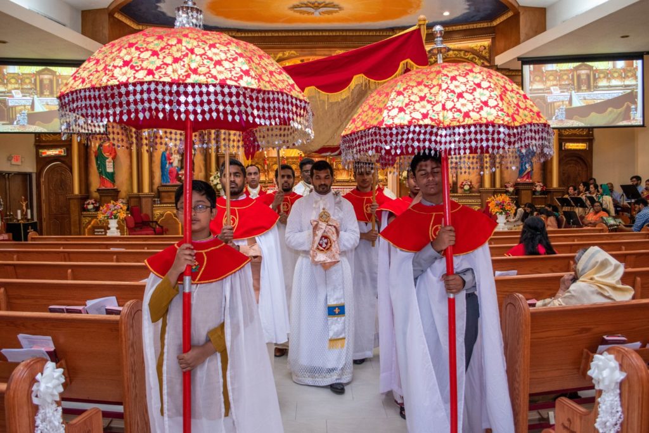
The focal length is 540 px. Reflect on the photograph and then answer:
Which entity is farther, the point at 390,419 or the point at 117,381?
the point at 390,419

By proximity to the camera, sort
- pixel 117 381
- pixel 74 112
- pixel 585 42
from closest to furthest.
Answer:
pixel 74 112
pixel 117 381
pixel 585 42

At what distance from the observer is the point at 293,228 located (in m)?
4.67

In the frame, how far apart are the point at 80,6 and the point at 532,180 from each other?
12381 millimetres

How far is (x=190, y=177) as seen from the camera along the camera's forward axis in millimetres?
2424

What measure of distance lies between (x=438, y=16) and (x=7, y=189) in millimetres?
12915

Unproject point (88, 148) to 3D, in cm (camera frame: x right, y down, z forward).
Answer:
(-655, -190, 1498)

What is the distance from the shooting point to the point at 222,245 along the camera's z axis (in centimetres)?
267

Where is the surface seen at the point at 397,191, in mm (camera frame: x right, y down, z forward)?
(2036, -687, 15023)

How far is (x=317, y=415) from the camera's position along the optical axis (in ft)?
12.9

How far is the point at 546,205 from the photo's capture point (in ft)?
48.4

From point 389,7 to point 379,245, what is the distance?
11461 mm

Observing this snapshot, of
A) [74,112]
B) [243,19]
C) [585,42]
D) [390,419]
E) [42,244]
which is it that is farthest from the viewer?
[243,19]

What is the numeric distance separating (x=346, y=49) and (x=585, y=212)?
25.2 feet

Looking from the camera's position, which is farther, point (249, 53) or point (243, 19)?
point (243, 19)

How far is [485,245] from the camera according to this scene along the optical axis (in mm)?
3076

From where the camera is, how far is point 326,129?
5105mm

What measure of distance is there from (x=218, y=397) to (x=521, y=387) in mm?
1599

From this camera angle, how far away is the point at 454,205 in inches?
127

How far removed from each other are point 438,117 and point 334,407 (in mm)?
2472

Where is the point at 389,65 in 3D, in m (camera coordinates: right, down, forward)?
(0.58, -1.35, 4.82)

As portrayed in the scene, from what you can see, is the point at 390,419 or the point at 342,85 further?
the point at 342,85

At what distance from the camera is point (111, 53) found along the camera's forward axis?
7.09 ft
